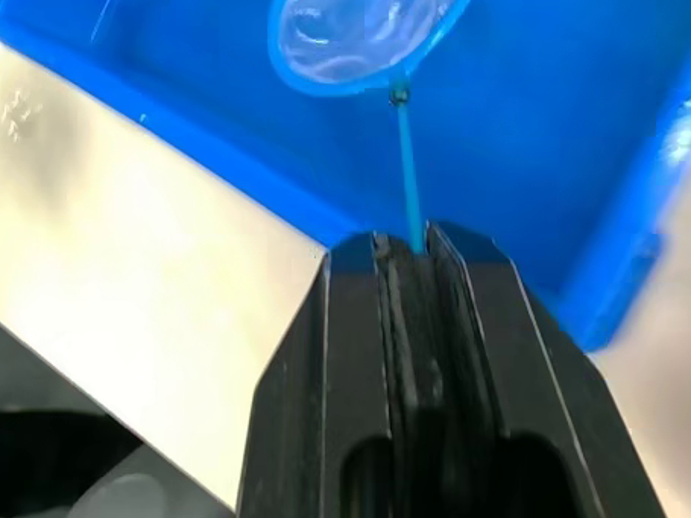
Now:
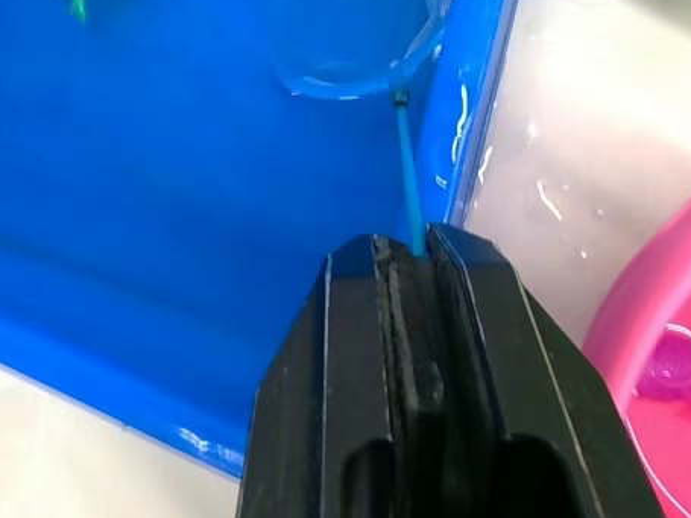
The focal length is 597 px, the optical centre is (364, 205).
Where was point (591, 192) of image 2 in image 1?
out of view
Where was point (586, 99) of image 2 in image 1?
out of view
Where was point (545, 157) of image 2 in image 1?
out of view
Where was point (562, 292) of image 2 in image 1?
out of view
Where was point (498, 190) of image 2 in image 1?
out of view
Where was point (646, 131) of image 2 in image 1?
out of view
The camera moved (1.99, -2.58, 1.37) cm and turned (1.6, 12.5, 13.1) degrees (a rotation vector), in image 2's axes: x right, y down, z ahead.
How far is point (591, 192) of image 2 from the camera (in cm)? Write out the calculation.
Same point in image 1: out of view, so can't triangulate
Depth by eye ≈ 17.9 cm
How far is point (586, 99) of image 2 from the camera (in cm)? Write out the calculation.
Same point in image 1: out of view, so can't triangulate
Depth by eye ≈ 18.1 cm
